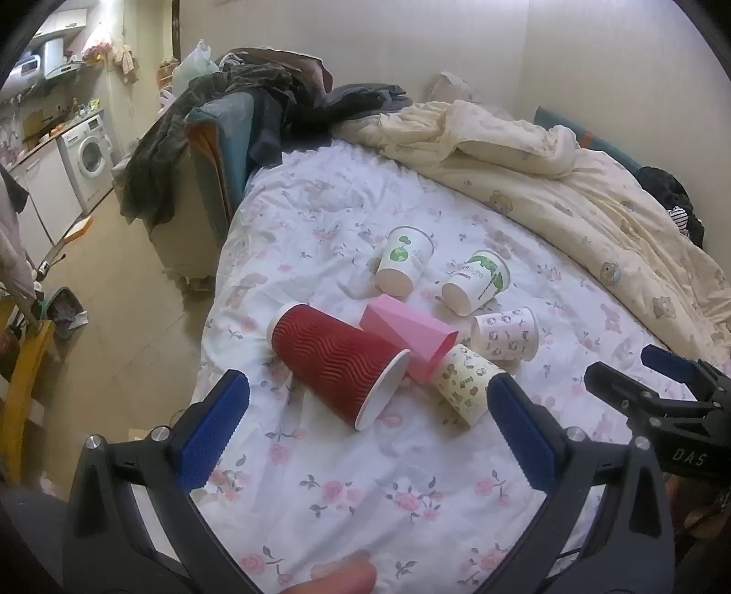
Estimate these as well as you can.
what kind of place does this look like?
it looks like a lived-in home, with a bed up front and a washing machine off to the left.
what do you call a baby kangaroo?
a joey
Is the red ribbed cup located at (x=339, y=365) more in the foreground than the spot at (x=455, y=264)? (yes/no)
Yes.
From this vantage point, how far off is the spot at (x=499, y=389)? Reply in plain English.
About 0.099 meters.
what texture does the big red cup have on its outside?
wavy ridges
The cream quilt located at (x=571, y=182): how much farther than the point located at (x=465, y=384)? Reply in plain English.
Around 0.366 meters, I think.
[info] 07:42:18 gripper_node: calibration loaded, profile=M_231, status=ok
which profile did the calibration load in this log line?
M_231
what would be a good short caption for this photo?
paper cups between gripper jaws on a bed
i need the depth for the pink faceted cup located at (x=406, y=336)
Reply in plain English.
Looks like 0.275 meters.
